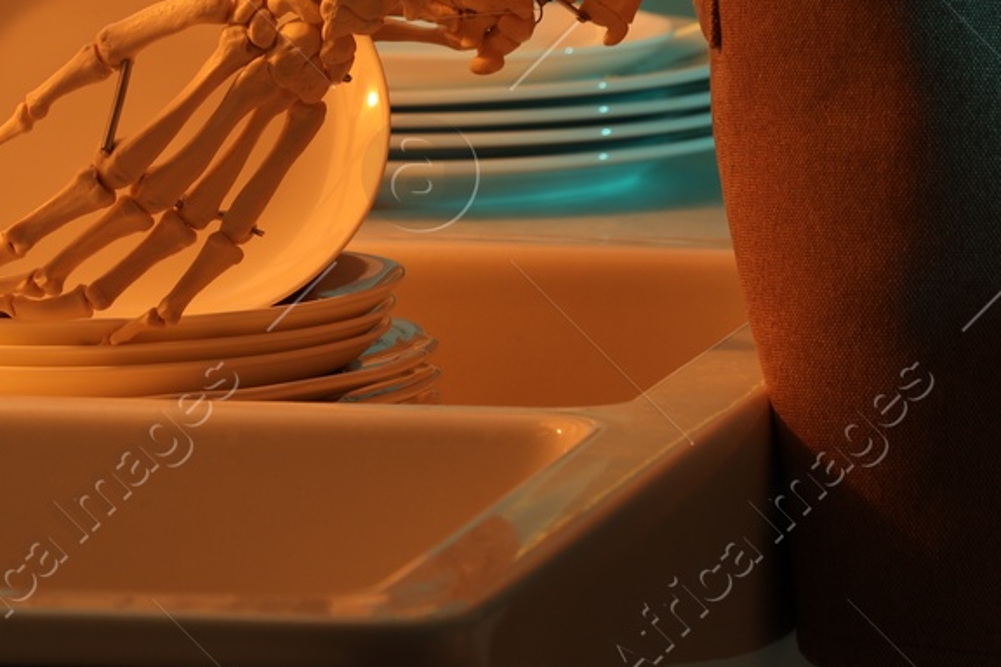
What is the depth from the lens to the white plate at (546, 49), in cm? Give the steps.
Edge pixels: (388, 82), (698, 22)
Actual size parallel to the image plane ≈ 12.3 cm
Apparent size = sqrt((698 - 388)^2 + (82 - 22)^2) = 316 px
Focal length ≈ 9170 px
Distance from the camera = focal length * actual size / apparent size = 9170 * 12.3 / 316 = 356.9 cm
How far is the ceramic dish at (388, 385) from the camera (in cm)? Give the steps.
Edge pixels: (336, 395), (437, 394)
Actual size parallel to the image plane ≈ 3.5 cm
Apparent size = sqrt((437 - 336)^2 + (395 - 394)^2) = 101 px
Distance from the camera = focal length * actual size / apparent size = 9170 * 3.5 / 101 = 317.8 cm
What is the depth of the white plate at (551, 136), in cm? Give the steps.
Edge pixels: (390, 136), (710, 132)
Actual size parallel to the image plane ≈ 12.2 cm
Apparent size = sqrt((710 - 390)^2 + (136 - 132)^2) = 320 px
Distance from the camera = focal length * actual size / apparent size = 9170 * 12.2 / 320 = 349.6 cm
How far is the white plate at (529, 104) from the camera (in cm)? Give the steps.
Edge pixels: (392, 112), (708, 90)
Actual size parallel to the image plane ≈ 12.1 cm
Apparent size = sqrt((708 - 392)^2 + (112 - 90)^2) = 317 px
Distance from the camera = focal length * actual size / apparent size = 9170 * 12.1 / 317 = 350.0 cm
